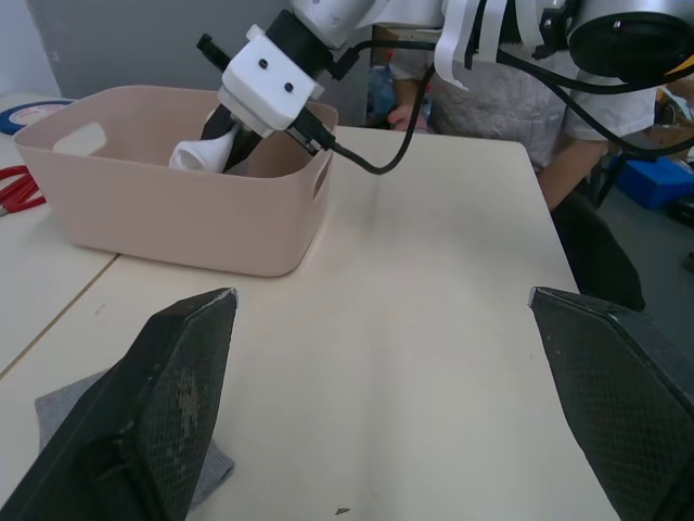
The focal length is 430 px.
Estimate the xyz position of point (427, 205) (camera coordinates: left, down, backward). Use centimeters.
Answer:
(-8.5, -5.5, -44.6)

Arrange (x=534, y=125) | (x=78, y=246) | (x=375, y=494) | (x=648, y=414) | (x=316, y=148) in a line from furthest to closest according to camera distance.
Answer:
(x=534, y=125) → (x=78, y=246) → (x=316, y=148) → (x=375, y=494) → (x=648, y=414)

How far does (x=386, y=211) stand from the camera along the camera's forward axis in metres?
0.435

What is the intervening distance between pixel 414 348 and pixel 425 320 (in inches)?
1.15

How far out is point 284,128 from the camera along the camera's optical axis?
0.873 ft

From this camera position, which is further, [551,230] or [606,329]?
[551,230]

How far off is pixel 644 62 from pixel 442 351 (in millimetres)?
212

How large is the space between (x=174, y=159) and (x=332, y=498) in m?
0.241

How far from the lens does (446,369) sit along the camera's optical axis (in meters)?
0.283

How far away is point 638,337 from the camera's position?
67mm

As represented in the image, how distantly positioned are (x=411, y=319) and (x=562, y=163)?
72.3cm

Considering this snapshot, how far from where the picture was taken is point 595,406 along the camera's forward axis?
75 millimetres

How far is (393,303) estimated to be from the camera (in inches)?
13.08

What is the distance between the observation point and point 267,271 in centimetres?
34.7

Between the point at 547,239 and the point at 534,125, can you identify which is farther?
the point at 534,125

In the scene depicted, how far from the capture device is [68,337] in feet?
0.976

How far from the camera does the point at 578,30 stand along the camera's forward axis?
0.247 metres

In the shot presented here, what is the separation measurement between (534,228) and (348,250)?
18.8cm

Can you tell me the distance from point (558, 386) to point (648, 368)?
2.9cm

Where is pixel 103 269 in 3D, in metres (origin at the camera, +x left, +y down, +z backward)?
(0.201, 0.009, -0.356)

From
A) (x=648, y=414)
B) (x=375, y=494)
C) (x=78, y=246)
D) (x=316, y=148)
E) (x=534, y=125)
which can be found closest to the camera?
(x=648, y=414)

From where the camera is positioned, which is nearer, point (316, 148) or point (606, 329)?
point (606, 329)

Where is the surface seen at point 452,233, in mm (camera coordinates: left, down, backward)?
(-101, -23, -408)
